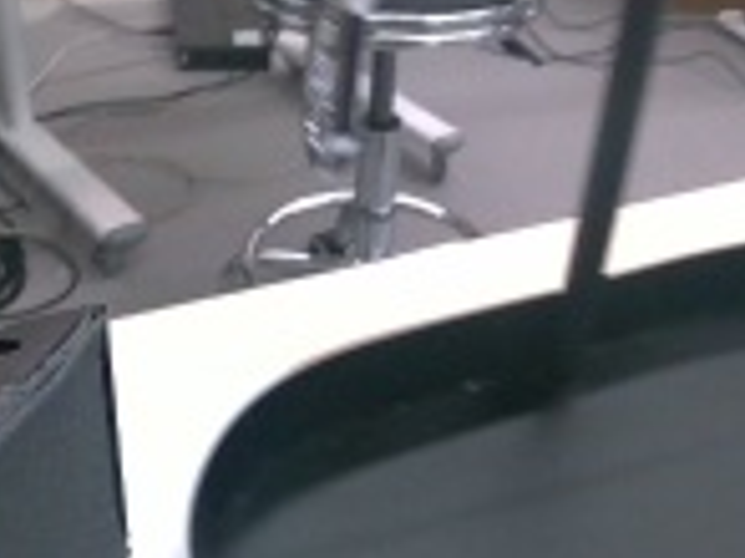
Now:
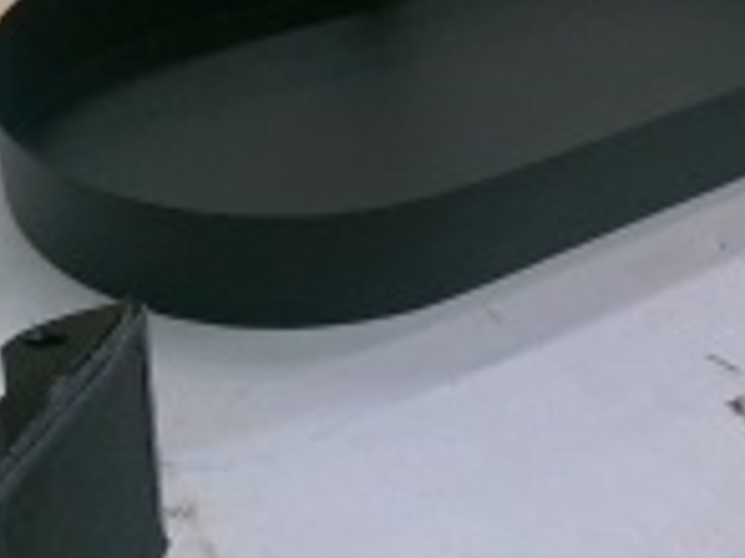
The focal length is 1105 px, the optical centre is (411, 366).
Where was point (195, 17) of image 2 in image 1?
[371, 412]
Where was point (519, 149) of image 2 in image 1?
out of view
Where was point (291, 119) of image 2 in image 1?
out of view
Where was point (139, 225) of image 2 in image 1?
out of view
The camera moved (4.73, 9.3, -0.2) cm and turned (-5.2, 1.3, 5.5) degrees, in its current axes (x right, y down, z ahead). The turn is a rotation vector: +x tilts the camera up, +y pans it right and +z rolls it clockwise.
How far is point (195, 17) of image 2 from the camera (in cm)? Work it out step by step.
In image 1: (371, 412)
Lens distortion: small
With the camera's turn undone = (371, 412) rotated by (5.2, -1.3, -5.5) degrees = (346, 317)
Parallax in y = 317 - 17 = 300 px
Pixels from centre = 317 - 366 = -49 px
Depth = (focal length * move down - pixels from centre * move ahead) / parallax = (1105 * 9.3 - (-49) * (-0.2)) / 300 = (10276.5 - 9.8) / 300 = 10266.7 / 300 = 34.2 cm
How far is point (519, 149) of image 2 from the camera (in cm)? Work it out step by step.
In image 1: out of view, so can't triangulate
Estimated depth ≈ 30.2 cm
